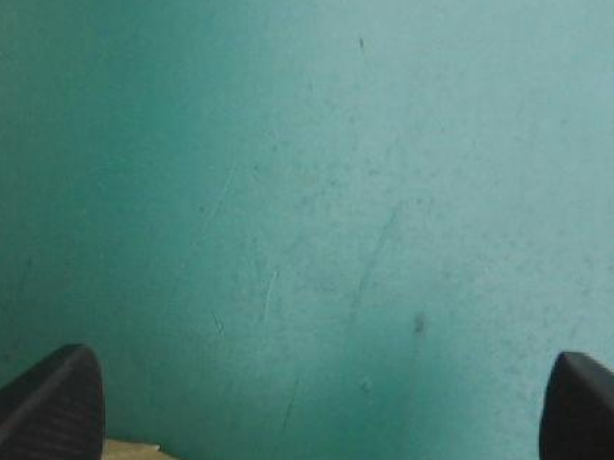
In the real scene, pixel column 333, row 450 and pixel column 595, row 253 are separated by 6 inches, point to point.
In the real scene, pixel column 307, row 195 and pixel column 87, row 368 are separated by 9 inches, point to point.
In the real scene, pixel column 206, row 274 and pixel column 369, row 167 are separated by 4 inches, point to point.
From the viewpoint of this photo, pixel column 206, row 274 is 14 inches away.
Between pixel column 307, row 195 and pixel column 87, row 368, the nearer to the camera turns out to be pixel column 87, row 368.
The distance between the lens and pixel column 13, row 45 is 15 inches.
